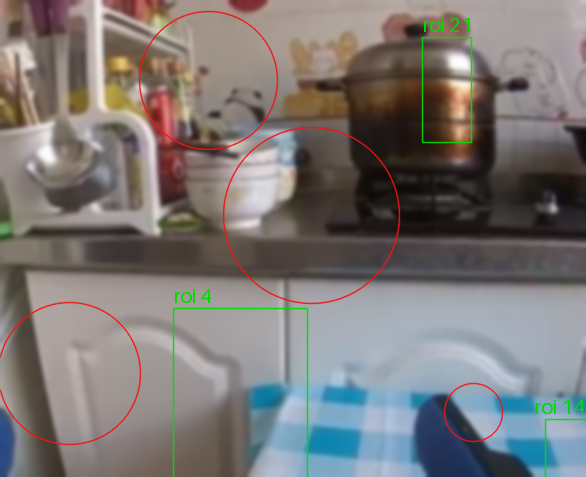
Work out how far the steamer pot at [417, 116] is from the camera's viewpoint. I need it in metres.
0.708 m

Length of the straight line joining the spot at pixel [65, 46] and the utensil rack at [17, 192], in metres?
0.208 m

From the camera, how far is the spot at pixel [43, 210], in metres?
0.614 m

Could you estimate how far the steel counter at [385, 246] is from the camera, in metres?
0.568 m

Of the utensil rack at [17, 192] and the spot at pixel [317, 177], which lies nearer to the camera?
the utensil rack at [17, 192]

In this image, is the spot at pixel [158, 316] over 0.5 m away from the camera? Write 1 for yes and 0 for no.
1

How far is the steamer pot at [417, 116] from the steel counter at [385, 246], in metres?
0.248 m

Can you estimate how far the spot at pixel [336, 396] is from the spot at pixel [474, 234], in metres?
0.263 m

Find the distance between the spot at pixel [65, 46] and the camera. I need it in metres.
0.563 m

